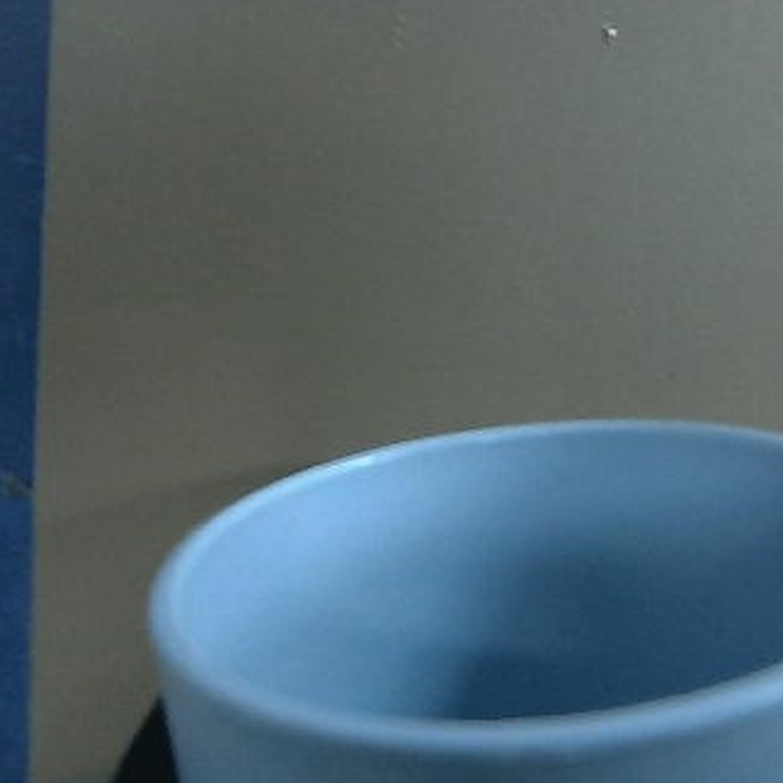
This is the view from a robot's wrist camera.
Q: How far in front of the end effector tip, along its axis, is the cup, in mm? Reply in plain English.
A: Around 21 millimeters to go.
Q: Give me the side offset to the cup, measured from the fingertips. Answer in mm. Reply in plain English.
A: About 6 millimeters to the right.
